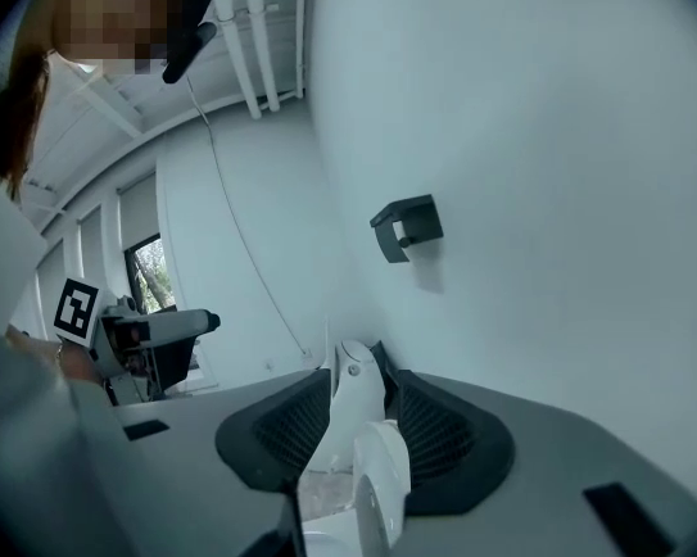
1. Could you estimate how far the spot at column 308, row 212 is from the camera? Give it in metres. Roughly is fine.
approx. 1.50 metres
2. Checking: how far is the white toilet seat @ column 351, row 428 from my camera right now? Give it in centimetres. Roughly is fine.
approx. 72 centimetres
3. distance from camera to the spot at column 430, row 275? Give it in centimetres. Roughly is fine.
approx. 49 centimetres
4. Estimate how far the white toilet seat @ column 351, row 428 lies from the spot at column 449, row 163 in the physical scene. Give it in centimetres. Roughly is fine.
approx. 98 centimetres
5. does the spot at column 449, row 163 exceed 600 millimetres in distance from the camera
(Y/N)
N
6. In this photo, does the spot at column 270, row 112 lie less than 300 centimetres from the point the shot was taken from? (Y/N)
Y
